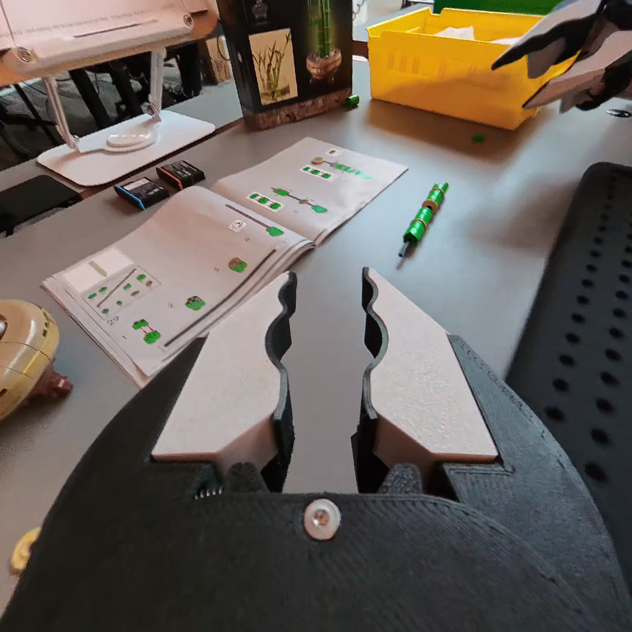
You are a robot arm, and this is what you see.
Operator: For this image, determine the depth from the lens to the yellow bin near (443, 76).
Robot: 0.459 m.
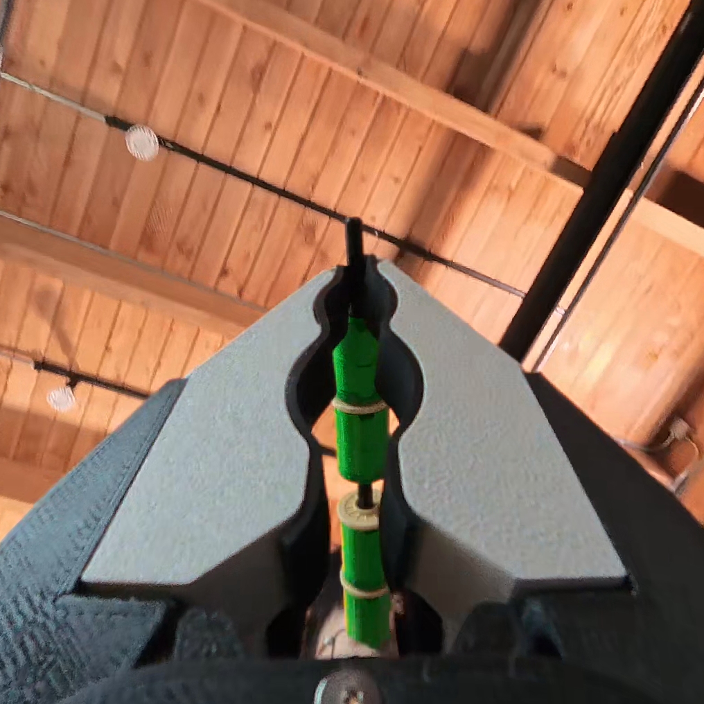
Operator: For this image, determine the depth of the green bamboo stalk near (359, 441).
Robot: 0.148 m.
